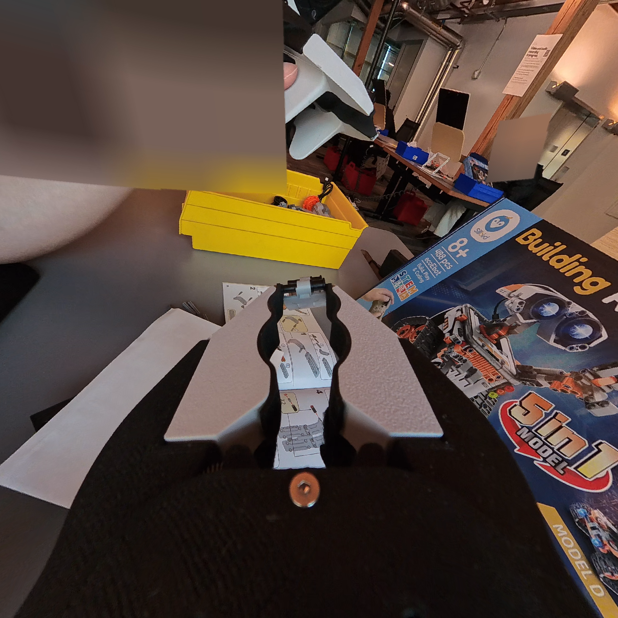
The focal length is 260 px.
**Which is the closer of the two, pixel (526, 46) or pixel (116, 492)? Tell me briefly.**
Checking pixel (526, 46) against pixel (116, 492), the one with less depth is pixel (116, 492).

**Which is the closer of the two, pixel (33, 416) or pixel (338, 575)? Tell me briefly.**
Checking pixel (33, 416) against pixel (338, 575), the one with less depth is pixel (338, 575).

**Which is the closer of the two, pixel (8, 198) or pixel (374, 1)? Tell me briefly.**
Checking pixel (8, 198) against pixel (374, 1), the one with less depth is pixel (8, 198).

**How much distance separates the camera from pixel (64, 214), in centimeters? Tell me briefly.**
Measured from the camera, pixel (64, 214) is 25.7cm away.

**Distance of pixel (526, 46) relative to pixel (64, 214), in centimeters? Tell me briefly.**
The distance of pixel (64, 214) from pixel (526, 46) is about 715.8cm.

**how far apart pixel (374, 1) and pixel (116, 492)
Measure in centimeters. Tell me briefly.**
The vector from pixel (374, 1) to pixel (116, 492) has a length of 783.1cm.

